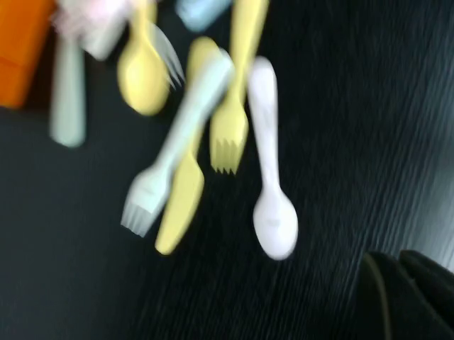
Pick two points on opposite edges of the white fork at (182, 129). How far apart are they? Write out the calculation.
True size ~ 15.5 cm
Edges: (129, 228), (225, 51)
Size in the image = sqrt((225 - 129)**2 + (228 - 51)**2) = 201 px
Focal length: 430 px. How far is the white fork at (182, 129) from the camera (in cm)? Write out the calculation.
Depth = focal length * true size / size in the image = 430 * 15.5 / 201 = 33.2 cm
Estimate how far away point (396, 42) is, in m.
0.321
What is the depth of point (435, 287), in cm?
9.1
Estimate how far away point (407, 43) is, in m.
0.320
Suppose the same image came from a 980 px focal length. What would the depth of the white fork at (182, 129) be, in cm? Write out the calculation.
Depth = focal length * true size / size in the image = 980 * 15.5 / 201 = 75.6 cm
